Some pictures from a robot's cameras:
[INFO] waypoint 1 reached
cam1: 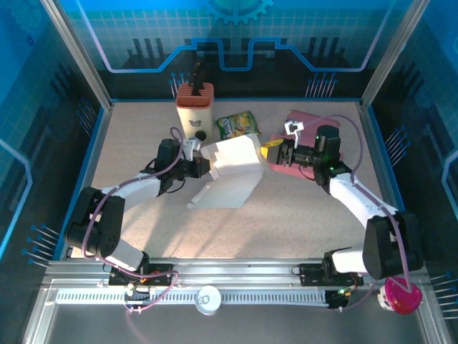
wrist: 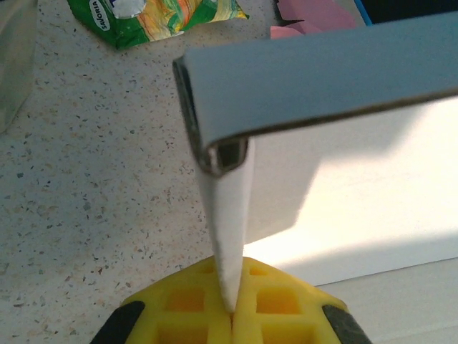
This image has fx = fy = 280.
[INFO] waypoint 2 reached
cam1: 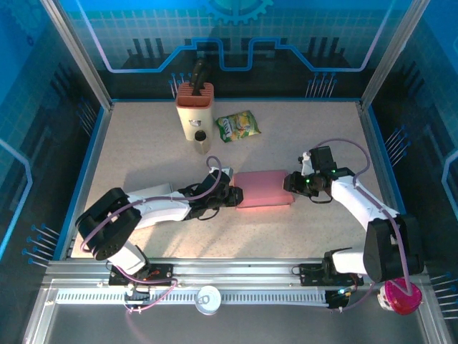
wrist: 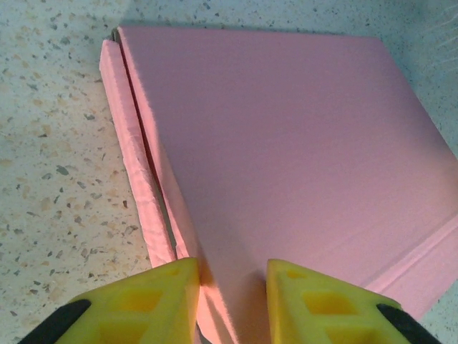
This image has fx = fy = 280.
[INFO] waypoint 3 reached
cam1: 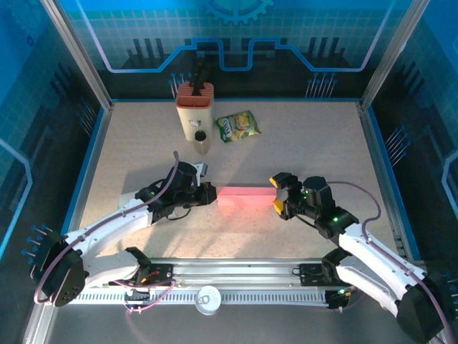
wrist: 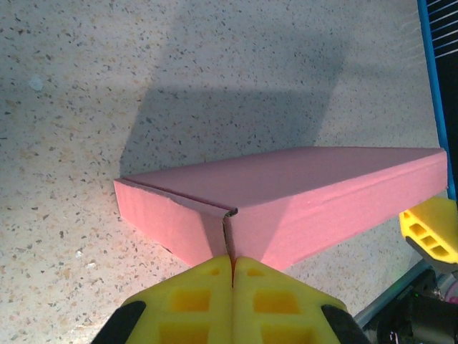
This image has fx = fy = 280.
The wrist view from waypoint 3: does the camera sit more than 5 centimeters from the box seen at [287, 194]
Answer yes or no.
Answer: Yes
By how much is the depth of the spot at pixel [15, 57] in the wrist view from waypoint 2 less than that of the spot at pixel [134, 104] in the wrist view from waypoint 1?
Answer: 9.9 centimeters
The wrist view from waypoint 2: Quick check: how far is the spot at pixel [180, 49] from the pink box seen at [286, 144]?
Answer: About 6.0 centimeters
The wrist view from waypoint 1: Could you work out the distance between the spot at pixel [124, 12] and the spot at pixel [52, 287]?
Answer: About 19.7 centimeters
